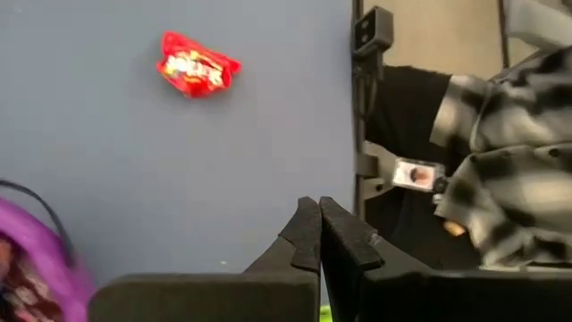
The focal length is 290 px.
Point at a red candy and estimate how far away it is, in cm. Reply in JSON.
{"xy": [199, 71], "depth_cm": 27.3}
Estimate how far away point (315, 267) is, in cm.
6.1
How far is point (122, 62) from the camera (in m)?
0.268
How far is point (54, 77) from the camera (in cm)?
24.6
